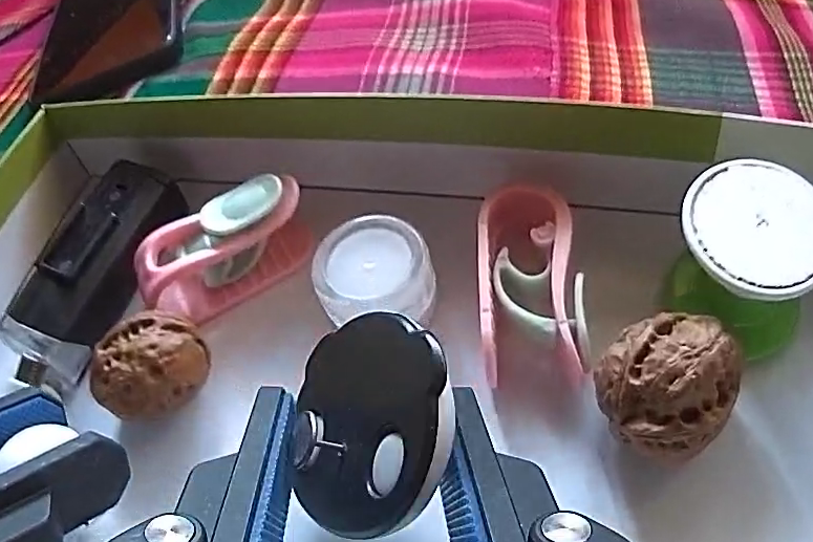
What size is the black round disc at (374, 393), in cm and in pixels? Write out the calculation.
Actual size ≈ 3.9 cm
Endpoints: (368, 539), (378, 312)
Size in pixels = √((378 − 368)² + (539 − 312)²) = 227 px
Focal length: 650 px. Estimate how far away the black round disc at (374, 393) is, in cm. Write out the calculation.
Depth = focal length × actual size / size in pixels = 650 × 3.9 / 227 = 11.2 cm
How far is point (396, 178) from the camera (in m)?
0.17
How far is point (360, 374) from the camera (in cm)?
11.0
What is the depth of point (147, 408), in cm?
13.7
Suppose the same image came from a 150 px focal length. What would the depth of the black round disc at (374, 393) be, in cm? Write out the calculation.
Depth = focal length × actual size / size in pixels = 150 × 3.9 / 227 = 2.6 cm
